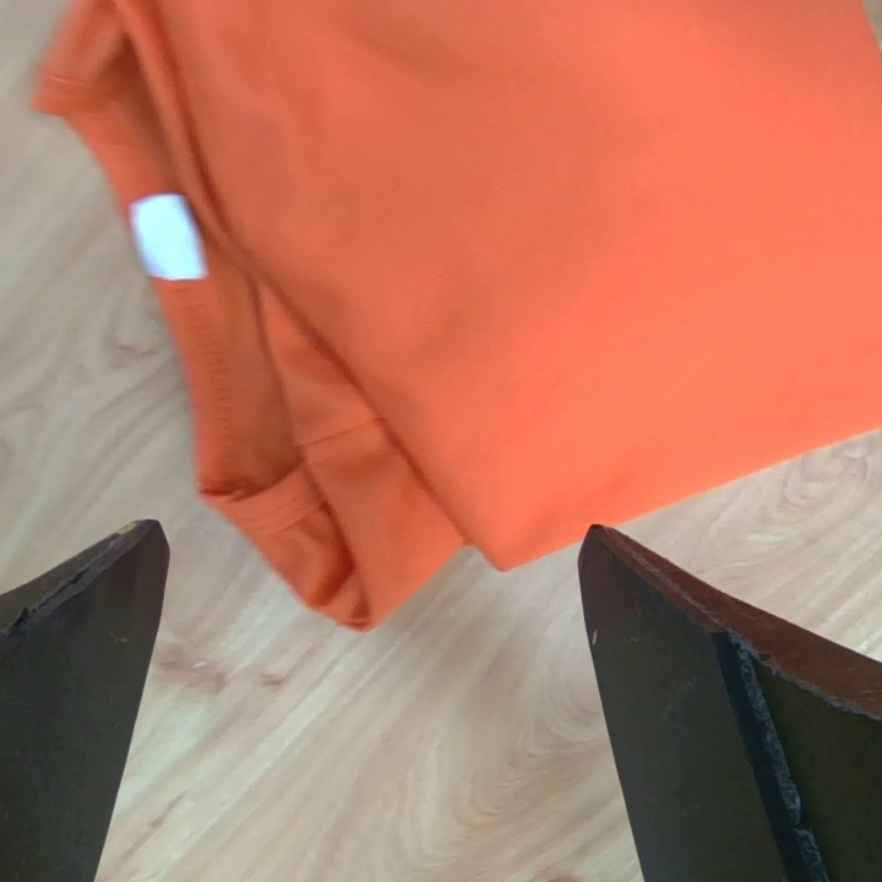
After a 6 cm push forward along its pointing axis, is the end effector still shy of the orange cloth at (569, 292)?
yes
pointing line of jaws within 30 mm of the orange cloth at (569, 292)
no
